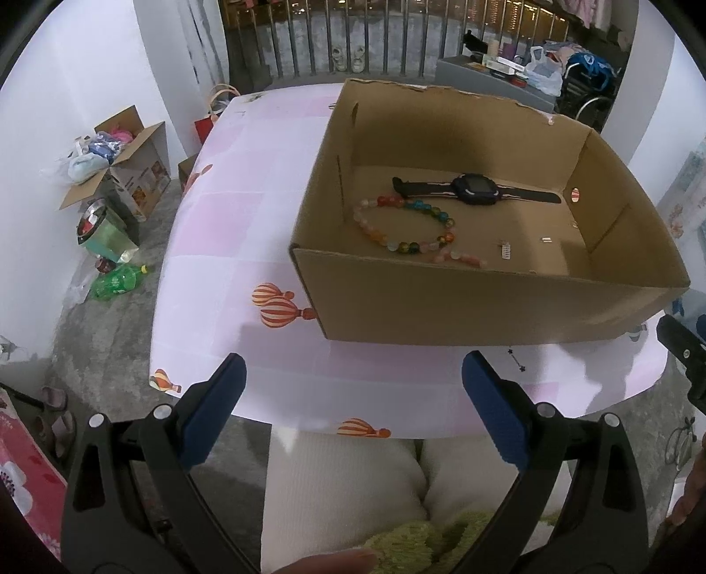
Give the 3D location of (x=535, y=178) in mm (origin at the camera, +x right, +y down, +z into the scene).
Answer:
(236, -134, 279)

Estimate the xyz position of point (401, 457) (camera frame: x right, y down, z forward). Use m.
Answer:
(0.042, 0.157, 0.203)

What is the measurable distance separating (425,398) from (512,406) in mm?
127

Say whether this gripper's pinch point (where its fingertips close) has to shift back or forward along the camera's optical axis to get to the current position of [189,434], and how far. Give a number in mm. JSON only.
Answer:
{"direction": "back", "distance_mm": 74}

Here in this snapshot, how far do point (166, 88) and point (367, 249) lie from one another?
1.20m

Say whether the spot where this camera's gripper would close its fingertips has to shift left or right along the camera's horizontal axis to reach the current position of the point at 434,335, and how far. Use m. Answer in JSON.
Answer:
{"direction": "right", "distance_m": 0.055}

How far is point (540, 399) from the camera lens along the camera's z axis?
0.564 feet

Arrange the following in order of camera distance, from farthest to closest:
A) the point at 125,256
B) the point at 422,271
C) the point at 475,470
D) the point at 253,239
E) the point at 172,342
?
the point at 125,256, the point at 253,239, the point at 172,342, the point at 475,470, the point at 422,271

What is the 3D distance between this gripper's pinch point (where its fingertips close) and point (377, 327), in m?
0.04

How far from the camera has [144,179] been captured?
0.89 meters

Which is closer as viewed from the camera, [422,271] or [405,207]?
[422,271]

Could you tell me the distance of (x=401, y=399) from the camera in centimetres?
18.4

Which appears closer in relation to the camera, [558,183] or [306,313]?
[306,313]

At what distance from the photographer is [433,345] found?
0.20 m

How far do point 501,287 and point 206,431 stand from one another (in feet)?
0.42

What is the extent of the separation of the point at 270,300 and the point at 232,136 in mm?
337

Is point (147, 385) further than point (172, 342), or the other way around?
point (147, 385)

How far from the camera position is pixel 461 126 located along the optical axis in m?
0.24

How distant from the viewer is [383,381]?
191 mm

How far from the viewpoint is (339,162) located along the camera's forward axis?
0.675 feet

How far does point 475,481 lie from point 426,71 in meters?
2.45

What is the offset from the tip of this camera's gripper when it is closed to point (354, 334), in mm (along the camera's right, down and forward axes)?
(1, 2, 58)

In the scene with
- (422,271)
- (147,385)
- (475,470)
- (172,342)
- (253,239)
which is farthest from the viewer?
(147,385)

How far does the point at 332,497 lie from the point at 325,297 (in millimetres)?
171

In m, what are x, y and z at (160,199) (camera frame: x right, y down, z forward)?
(-0.937, -0.396, 1.022)

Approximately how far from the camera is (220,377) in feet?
0.27

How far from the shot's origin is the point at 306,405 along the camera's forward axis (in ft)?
0.60
